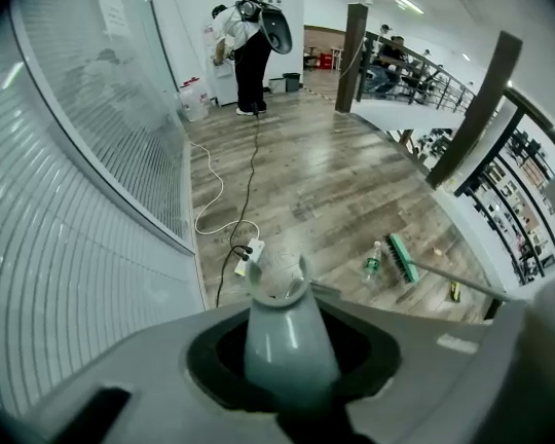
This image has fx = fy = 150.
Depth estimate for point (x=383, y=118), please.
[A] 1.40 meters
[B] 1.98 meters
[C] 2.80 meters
B

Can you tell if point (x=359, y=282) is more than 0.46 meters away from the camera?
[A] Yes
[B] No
A

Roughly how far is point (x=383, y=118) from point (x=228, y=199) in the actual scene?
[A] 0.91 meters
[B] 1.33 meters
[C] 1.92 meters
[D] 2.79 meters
D

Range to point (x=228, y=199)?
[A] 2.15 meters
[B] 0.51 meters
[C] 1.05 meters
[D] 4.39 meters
C

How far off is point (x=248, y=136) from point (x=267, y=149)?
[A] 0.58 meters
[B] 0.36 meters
B

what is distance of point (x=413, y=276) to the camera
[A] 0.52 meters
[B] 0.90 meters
A

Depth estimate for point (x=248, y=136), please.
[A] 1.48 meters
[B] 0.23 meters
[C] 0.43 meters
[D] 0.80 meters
A

